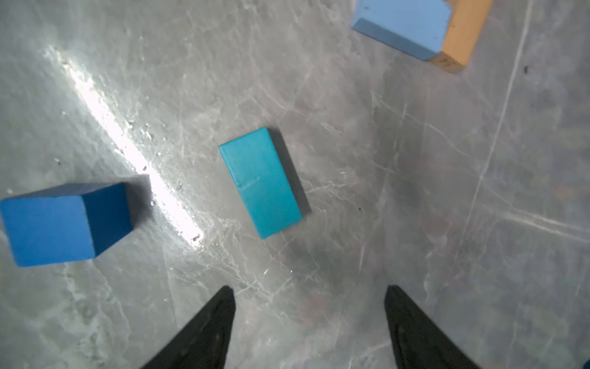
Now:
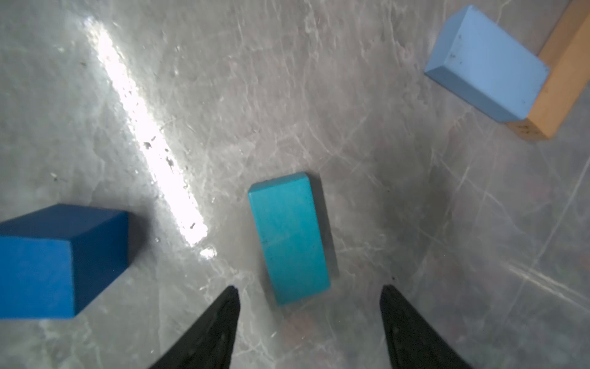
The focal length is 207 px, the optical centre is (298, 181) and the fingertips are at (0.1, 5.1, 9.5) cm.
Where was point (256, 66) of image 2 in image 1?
[208, 43]
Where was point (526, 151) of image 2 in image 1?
[454, 82]
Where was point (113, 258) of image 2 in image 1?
[119, 217]
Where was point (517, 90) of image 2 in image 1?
[426, 28]
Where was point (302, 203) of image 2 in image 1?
[265, 149]
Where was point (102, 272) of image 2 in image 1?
[112, 226]
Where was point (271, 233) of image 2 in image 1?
[244, 177]
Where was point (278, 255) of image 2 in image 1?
[253, 196]
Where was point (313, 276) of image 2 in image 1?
[286, 211]
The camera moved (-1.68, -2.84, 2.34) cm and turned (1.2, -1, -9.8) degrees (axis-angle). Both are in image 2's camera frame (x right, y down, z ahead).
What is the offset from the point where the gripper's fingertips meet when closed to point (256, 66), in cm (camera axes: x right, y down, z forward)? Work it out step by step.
Same point in image 1: (208, 43)
Lens distortion: small, but non-square pixels can throw off triangulation
Depth ≈ 10.2 cm
Right of the camera ≈ -2.1 cm
Down from the camera ≈ -5.3 cm
Offset = (right, down, depth) − fingertips = (-2.1, -5.3, 10.2) − (0.1, 5.1, 9.5) = (-2.2, -10.4, 0.7) cm
Between the fingers? no
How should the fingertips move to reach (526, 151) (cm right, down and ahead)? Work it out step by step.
Same point in image 1: (454, 82)
Lens distortion: small
Without the rotation = (454, 82) rotated by (-1.2, 1, 9.8) degrees = (473, 114)
Disparity in x = 473 − 526 = -53 px
Pixels from centre = 473 − 298 = 175 px
Depth = (focal length × move right − pixels from centre × move ahead) / disparity = (207 × (-1.68) − 175 × 2.34) / (-53) = (-347.76 − 409.5) / (-53) = -757.26 / (-53) = 14.3 cm
Right of the camera ≈ 15.8 cm
Down from the camera ≈ -1.9 cm
Offset = (right, down, depth) − fingertips = (15.8, -1.9, 14.3) − (0.1, 5.1, 9.5) = (15.7, -7.0, 4.8) cm
Between the fingers? no
